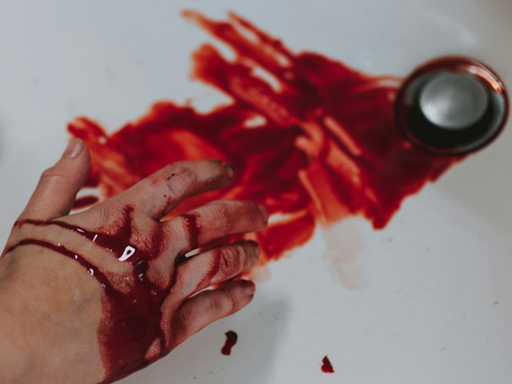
Prompt: How far from the camera would you say the metal drain stopper at (453, 100) is?
Response: roughly 586 mm

Prompt: Is the spot at (141, 157) less than 1100 mm from the camera?
Response: yes

Prompt: From this vantage point, how far off is the spot at (317, 353)?
Response: roughly 546 mm

Prompt: Quick check: how far is the metal drain stopper at (453, 100) from the spot at (412, 259)?
Response: roughly 92 mm

